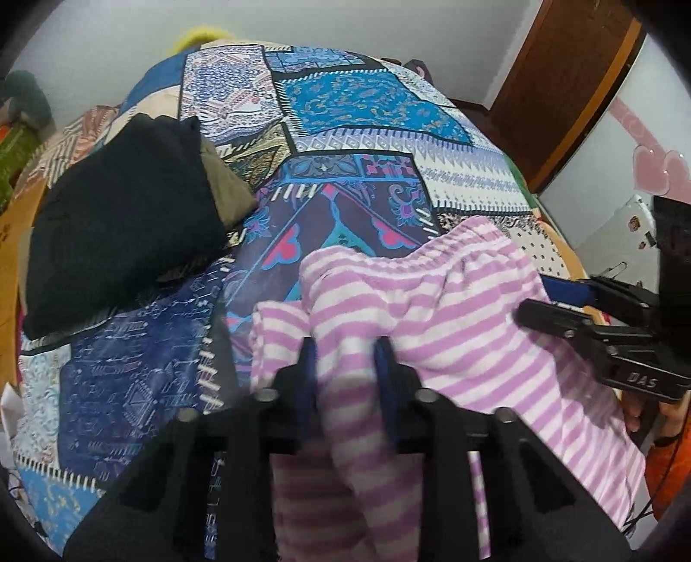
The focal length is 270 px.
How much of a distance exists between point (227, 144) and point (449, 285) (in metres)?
0.342

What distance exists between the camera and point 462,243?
163 millimetres

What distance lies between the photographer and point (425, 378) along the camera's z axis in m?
0.112

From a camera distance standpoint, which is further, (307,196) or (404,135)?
(404,135)

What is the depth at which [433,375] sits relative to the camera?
0.113 m

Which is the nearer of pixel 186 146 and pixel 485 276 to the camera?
pixel 485 276

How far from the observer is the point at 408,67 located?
3.936ft

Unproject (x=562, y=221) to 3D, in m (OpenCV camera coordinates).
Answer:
(1.112, -0.296, 1.010)

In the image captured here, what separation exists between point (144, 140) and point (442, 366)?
0.333 m

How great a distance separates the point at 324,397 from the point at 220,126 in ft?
1.295

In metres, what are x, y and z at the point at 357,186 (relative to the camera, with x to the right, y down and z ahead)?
(0.010, -0.083, 0.226)

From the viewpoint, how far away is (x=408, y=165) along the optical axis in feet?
0.843

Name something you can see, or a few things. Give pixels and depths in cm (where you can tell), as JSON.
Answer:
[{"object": "brown door", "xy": [562, 78]}, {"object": "pink-and-white striped towel", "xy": [454, 311], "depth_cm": 13.0}, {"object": "patchwork bedspread", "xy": [367, 100], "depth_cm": 33.0}, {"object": "black folded garment", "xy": [117, 208]}]

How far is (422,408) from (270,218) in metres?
0.166

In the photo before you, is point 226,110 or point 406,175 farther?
point 226,110

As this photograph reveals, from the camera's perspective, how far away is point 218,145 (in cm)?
31.0

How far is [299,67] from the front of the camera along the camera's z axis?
0.391m

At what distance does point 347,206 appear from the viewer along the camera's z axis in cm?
21.7
